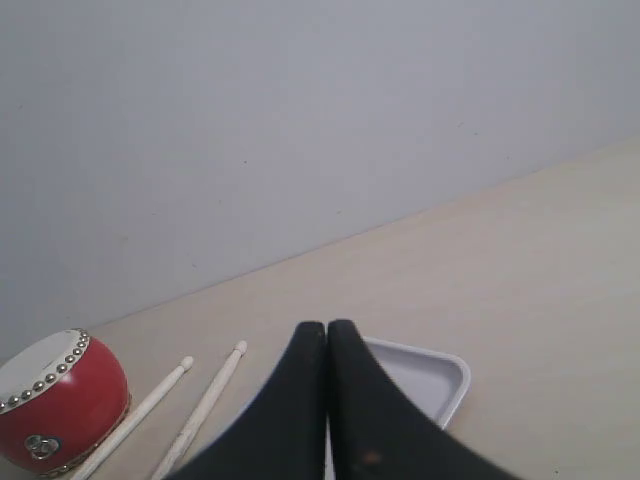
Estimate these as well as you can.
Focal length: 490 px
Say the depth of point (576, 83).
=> 59.7 centimetres
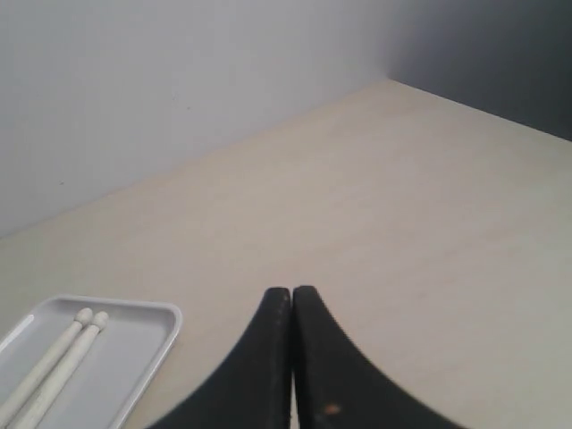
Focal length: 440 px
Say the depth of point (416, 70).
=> 75.5 centimetres
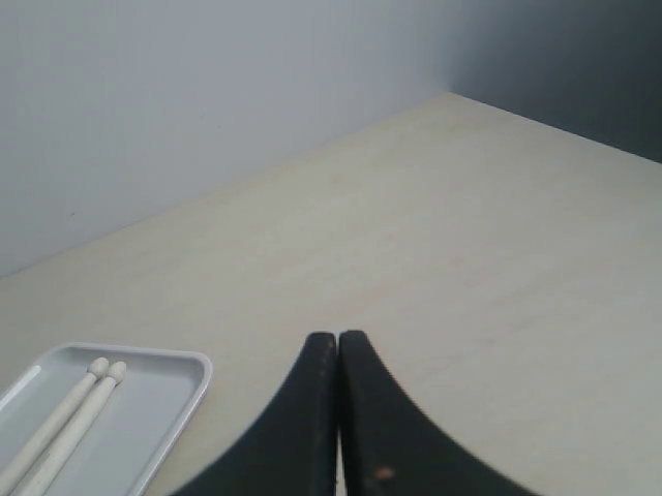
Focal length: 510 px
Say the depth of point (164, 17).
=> 56.0 centimetres
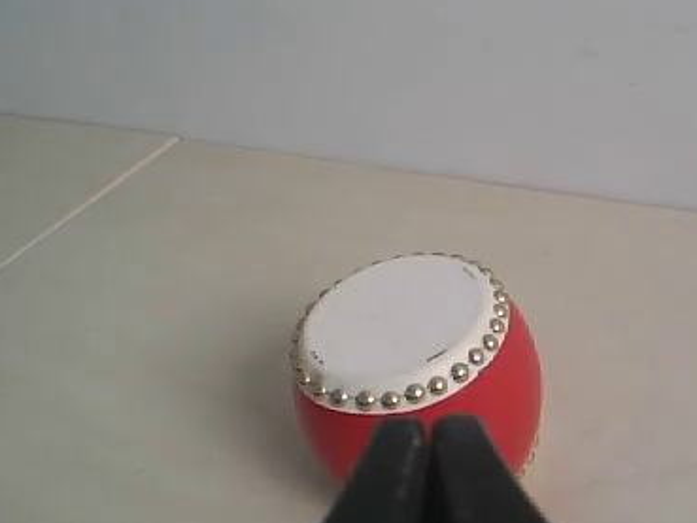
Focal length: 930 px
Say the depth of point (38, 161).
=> 108.1 centimetres
